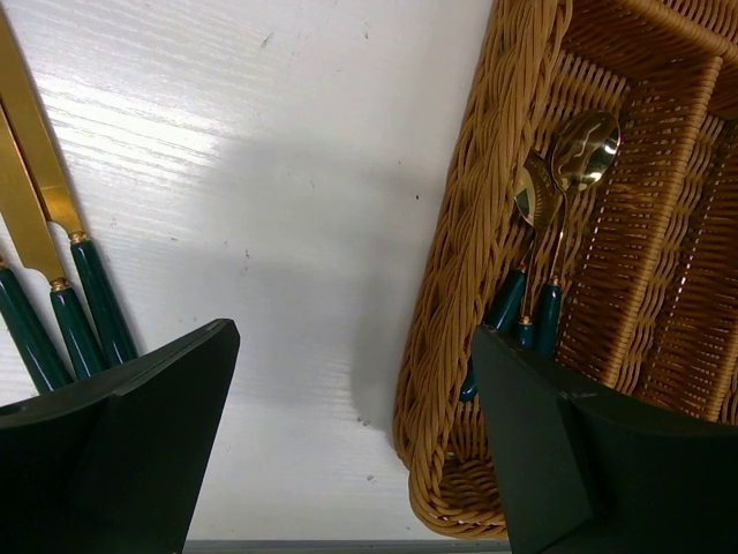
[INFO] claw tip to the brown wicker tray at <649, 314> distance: 259 mm.
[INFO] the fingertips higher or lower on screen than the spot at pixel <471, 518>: Higher.
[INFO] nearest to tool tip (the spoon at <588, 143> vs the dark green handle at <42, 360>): The dark green handle.
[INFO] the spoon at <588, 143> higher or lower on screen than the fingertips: Higher.
